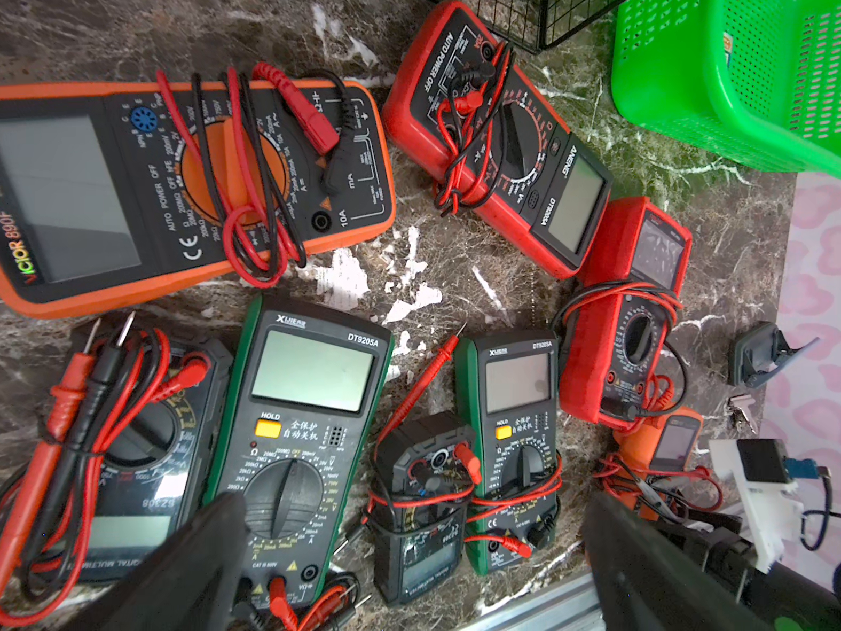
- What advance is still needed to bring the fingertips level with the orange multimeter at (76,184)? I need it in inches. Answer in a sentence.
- The forward offset of the orange multimeter at (76,184) from the gripper's fingertips along the tool axis is 3.3in.
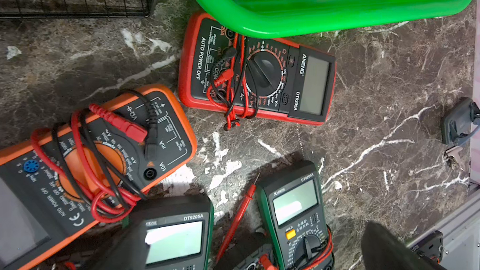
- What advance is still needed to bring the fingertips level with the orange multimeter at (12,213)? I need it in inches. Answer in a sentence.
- The forward offset of the orange multimeter at (12,213) from the gripper's fingertips along the tool axis is 1.9in.
